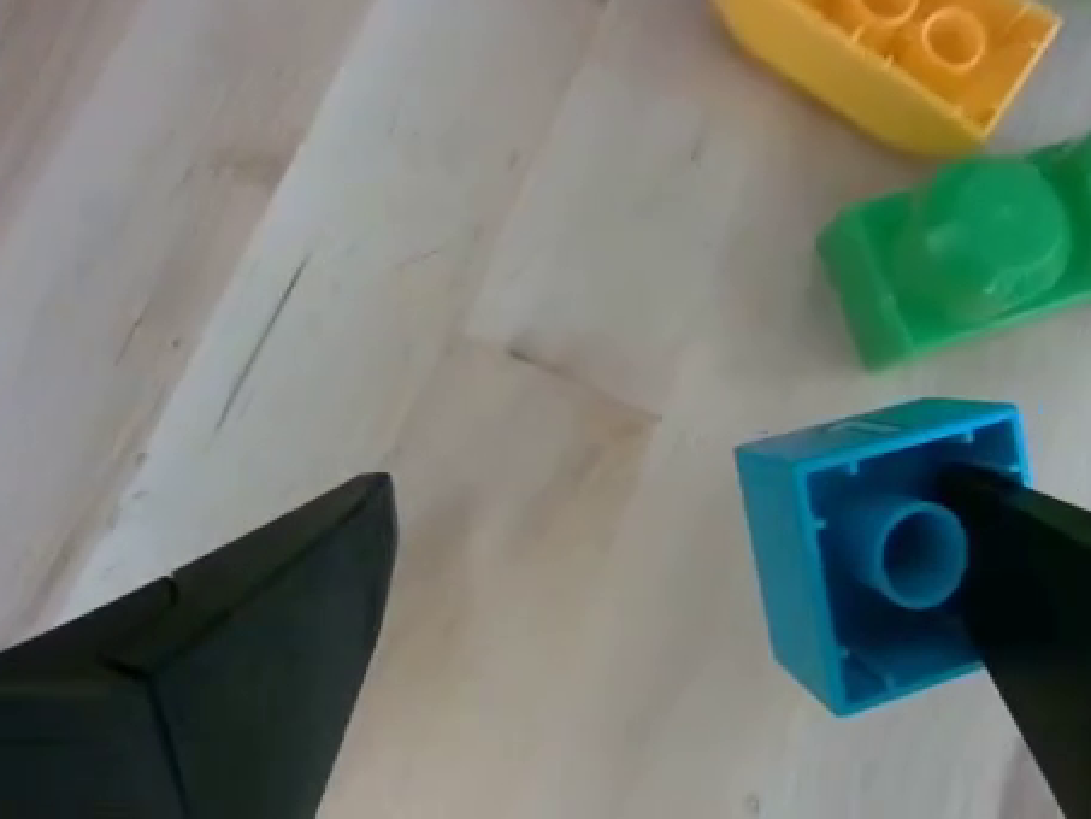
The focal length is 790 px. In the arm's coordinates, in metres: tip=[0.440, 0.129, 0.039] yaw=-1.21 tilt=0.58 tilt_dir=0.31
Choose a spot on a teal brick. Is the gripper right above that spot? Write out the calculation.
Teal brick: pixel (882, 552)
Spot straight below the gripper: (657, 526)
Gap right in the picture ≈ 0.023 m
Gap up in the picture ≈ -0.005 m
Picture right, in the arm's axes = (cos(yaw), sin(yaw)) = (cos(-1.21), sin(-1.21)) = (0.353, -0.936)
Picture up, in the arm's axes = (-sin(yaw), cos(yaw)) = (0.936, 0.353)
Move = gap right × picture right + gap up × picture up = 0.023 × (0.353, -0.936) + (-0.005) × (0.936, 0.353) = (0.003, -0.023) m
Target = tip + move = (0.440, 0.129) + (0.003, -0.023) = (0.443, 0.106) m
Distance to move = √(0.003² + (-0.023)²) = 0.023 m
Lined up (within 0.02 m)? 0.023 ≥ 0.02, so no
